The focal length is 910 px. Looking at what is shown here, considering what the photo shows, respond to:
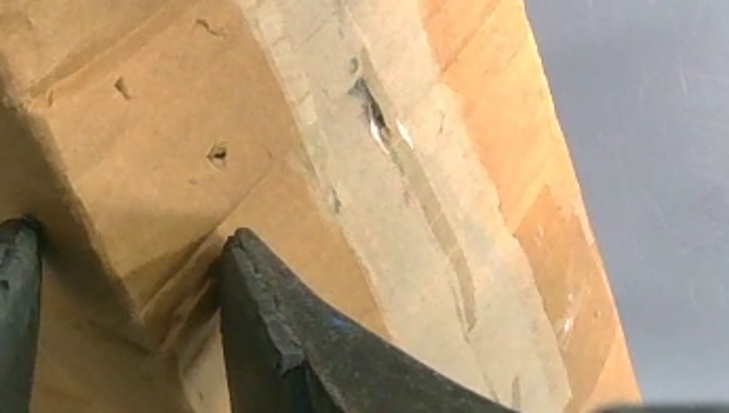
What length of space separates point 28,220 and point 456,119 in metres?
0.10

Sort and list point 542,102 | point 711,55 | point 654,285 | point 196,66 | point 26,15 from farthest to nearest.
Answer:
point 654,285
point 711,55
point 542,102
point 196,66
point 26,15

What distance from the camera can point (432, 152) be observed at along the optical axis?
0.649ft

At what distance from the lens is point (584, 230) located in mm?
259

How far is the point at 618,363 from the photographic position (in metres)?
0.28

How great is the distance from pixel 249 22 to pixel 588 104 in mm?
544

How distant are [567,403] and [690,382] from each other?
1.693 ft

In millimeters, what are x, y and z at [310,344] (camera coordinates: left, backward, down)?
(6, -95, 14)

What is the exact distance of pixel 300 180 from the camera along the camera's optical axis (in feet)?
0.54

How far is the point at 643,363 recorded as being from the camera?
742mm

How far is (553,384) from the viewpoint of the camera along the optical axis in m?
0.24

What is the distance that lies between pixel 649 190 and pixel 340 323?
60.0 cm

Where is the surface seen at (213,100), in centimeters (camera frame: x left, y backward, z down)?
(2.4, -14.5, -1.7)

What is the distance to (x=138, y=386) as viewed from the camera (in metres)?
0.15

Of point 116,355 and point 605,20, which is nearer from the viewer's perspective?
point 116,355

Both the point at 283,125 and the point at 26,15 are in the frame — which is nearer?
the point at 26,15

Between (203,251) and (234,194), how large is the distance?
11 millimetres

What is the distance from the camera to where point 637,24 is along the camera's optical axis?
2.076 ft

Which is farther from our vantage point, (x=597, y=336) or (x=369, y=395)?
(x=597, y=336)

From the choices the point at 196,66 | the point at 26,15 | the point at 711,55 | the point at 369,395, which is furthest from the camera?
the point at 711,55

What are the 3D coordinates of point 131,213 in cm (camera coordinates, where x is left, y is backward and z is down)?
(3.5, -13.3, 0.1)

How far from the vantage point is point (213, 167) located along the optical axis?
5.75 inches
